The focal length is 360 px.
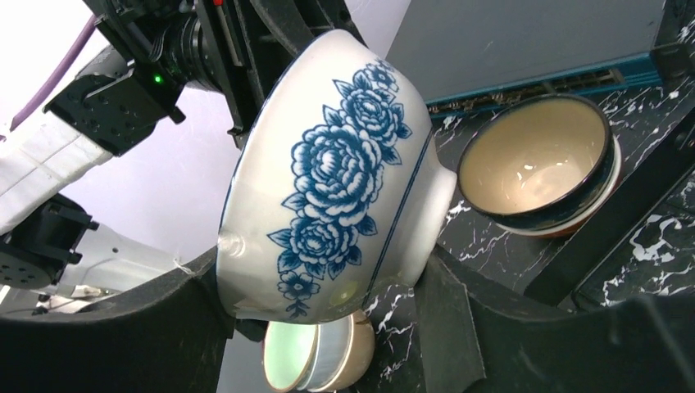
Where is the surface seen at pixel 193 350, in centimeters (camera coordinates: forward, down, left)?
(8.8, 3.7, 3.9)

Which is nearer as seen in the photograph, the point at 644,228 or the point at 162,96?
the point at 162,96

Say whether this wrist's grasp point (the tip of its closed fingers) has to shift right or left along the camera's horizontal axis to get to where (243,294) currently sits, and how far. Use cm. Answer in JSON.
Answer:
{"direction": "left", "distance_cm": 2.2}

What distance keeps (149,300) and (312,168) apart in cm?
4.9

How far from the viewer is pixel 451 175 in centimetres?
12.0

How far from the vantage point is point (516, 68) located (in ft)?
1.333

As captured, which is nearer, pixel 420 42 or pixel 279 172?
pixel 279 172

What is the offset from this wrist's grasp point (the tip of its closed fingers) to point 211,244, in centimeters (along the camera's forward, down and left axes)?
(66.8, 8.5, 30.6)

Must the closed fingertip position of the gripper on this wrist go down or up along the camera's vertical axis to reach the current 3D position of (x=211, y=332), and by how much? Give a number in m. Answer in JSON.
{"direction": "down", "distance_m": 0.020}

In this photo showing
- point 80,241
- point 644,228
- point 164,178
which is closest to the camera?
point 644,228

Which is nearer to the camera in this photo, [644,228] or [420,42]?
[644,228]

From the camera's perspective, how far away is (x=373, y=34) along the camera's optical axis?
0.731 metres

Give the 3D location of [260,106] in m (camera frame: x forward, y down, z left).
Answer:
(0.194, -0.052, 0.048)

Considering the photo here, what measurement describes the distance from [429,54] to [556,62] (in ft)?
0.788

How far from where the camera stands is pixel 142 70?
23.7 centimetres

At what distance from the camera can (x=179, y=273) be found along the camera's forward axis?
0.098 m

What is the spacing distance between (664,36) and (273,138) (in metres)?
0.380

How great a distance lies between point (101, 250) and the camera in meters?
0.416

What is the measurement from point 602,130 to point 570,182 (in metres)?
0.063

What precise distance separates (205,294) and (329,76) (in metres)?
0.069

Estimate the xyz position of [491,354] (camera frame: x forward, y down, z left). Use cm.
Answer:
(6.3, 2.8, -2.5)

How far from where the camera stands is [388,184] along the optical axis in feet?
0.336

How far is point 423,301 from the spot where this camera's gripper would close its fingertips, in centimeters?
5.0

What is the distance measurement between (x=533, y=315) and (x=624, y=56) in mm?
359

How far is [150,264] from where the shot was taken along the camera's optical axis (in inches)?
17.75

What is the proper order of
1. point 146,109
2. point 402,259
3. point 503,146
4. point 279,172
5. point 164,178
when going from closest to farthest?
point 279,172 → point 402,259 → point 146,109 → point 503,146 → point 164,178

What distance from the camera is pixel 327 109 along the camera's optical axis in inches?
3.82
